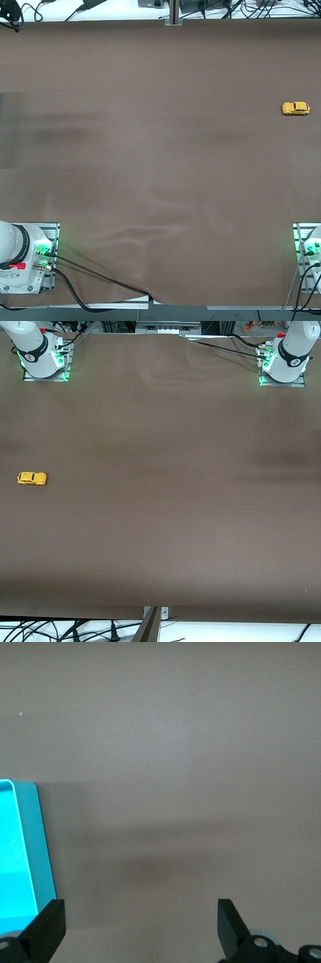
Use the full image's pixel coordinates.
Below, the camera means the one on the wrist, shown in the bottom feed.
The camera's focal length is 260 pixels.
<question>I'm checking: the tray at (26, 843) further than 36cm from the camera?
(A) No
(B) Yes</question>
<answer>B</answer>
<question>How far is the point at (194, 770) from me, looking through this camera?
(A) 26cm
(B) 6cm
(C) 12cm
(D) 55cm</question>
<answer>D</answer>
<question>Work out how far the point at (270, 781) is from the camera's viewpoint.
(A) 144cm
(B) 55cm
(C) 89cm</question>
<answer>B</answer>
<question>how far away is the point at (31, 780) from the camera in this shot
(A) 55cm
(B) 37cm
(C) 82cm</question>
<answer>A</answer>
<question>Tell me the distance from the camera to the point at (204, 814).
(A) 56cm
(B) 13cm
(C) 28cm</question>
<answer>A</answer>
